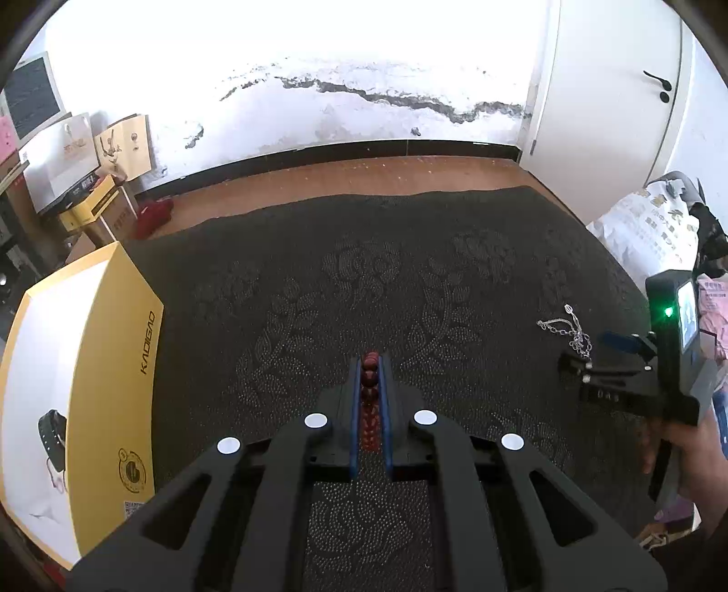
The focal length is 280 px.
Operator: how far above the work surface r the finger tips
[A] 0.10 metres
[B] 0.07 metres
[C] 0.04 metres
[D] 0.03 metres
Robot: [A]
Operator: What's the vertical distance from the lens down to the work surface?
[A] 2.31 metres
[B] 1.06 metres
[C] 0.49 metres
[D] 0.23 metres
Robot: [D]
